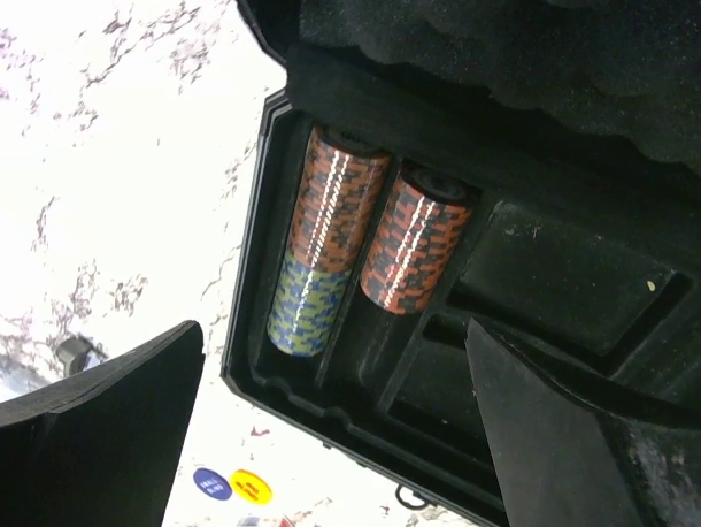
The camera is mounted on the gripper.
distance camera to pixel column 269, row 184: 9 inches
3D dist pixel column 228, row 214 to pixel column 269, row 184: 3 inches
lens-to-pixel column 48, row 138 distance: 13 inches
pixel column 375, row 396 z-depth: 12 inches
